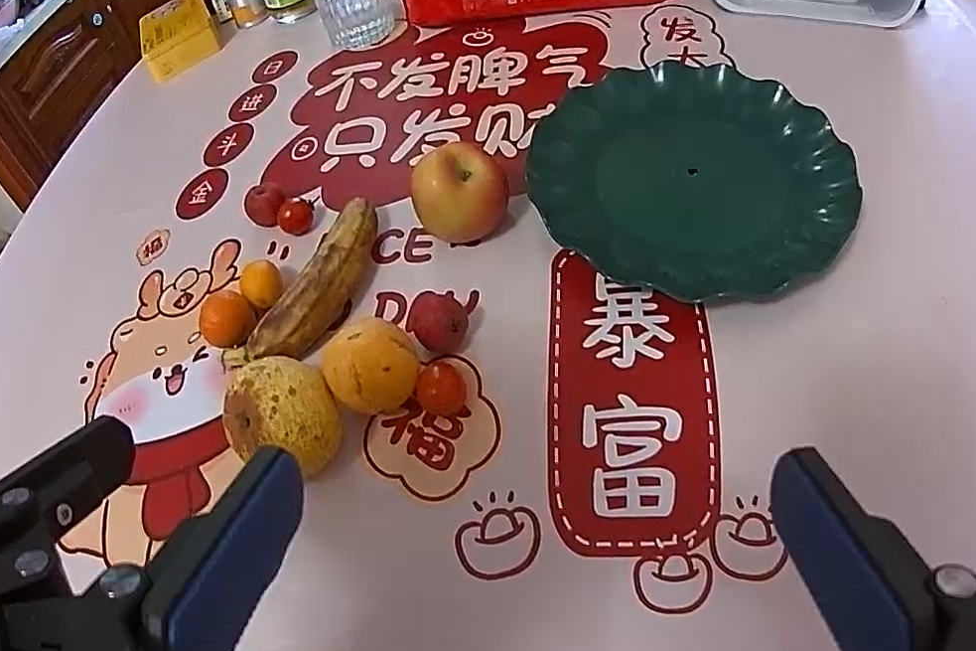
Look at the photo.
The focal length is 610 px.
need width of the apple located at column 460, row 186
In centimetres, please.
6.4 centimetres
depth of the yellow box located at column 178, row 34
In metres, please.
0.629 metres
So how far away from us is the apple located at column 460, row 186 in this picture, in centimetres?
38.3 centimetres
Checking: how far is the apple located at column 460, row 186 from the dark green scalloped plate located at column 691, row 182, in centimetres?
16.5 centimetres
